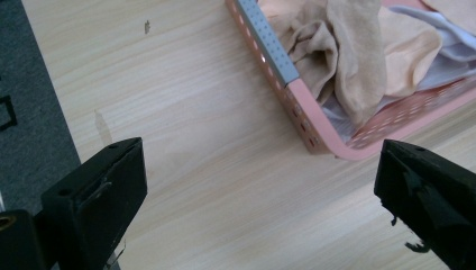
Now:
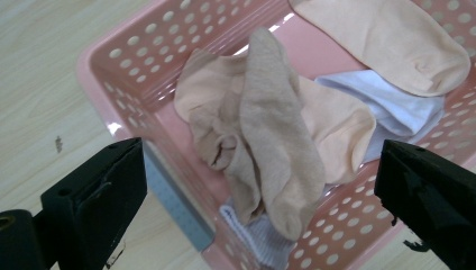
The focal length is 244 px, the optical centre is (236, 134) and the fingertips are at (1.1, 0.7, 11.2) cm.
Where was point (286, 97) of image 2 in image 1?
out of view
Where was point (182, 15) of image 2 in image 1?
out of view
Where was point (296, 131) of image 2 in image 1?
[371, 30]
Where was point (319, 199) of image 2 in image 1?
[378, 105]
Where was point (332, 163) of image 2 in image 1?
[394, 75]
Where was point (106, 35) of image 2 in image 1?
out of view
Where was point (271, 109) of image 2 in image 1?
[354, 3]
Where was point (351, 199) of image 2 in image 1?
[404, 115]
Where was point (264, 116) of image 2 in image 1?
[346, 9]
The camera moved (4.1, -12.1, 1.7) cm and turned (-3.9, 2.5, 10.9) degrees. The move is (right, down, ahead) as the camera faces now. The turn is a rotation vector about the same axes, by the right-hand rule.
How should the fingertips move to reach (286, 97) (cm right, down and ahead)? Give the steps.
Same point in image 1: out of view, so can't triangulate
Depth by eye ≈ 17.5 cm
Right of the camera = (x - centre x) · depth / focal length = (286 - 236) · 17.5 / 244 = 3.6 cm
Down from the camera = (y - centre y) · depth / focal length = (97 - 134) · 17.5 / 244 = -2.7 cm
From the fingertips = (right, down, depth) - fingertips = (3.6, -2.7, 17.5) - (1.1, 0.7, 11.2) = (2.5, -3.4, 6.3) cm
Would closing now pinch that exact spot? no
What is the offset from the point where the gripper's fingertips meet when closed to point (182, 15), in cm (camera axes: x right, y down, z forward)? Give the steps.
Same point in image 1: out of view, so can't triangulate
Depth by eye ≈ 18.2 cm
Right of the camera = (x - centre x) · depth / focal length = (182 - 236) · 18.2 / 244 = -4.0 cm
Down from the camera = (y - centre y) · depth / focal length = (15 - 134) · 18.2 / 244 = -8.9 cm
From the fingertips = (right, down, depth) - fingertips = (-4.0, -8.9, 18.2) - (1.1, 0.7, 11.2) = (-5.1, -9.6, 7.0) cm
Would closing now pinch that exact spot? no
